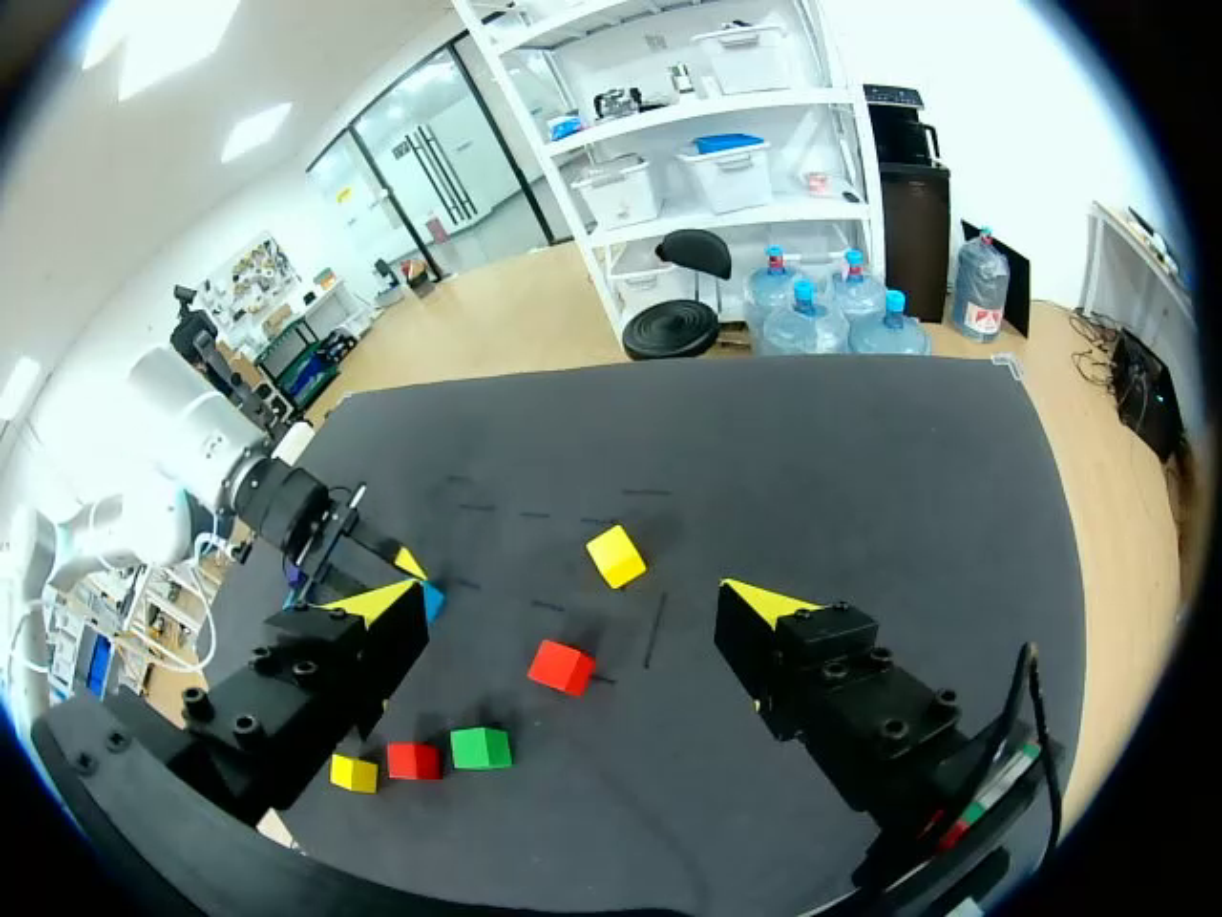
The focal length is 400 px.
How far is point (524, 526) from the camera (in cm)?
37.1
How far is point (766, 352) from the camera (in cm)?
107.6
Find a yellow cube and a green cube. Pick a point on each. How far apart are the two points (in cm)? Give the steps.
Yellow cube: pixel (617, 558), depth ≈ 27.8 cm
Green cube: pixel (482, 749), depth ≈ 20.7 cm
Gap in the image plane ≈ 15.4 cm
Depth gap = 27.8 - 20.7 = 7.1 cm
Straight-line distance = sqrt(gap in the image plane^2 + depth gap^2) = sqrt(15.4^2 + 7.1^2) = 17.0 cm
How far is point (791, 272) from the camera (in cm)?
112.5
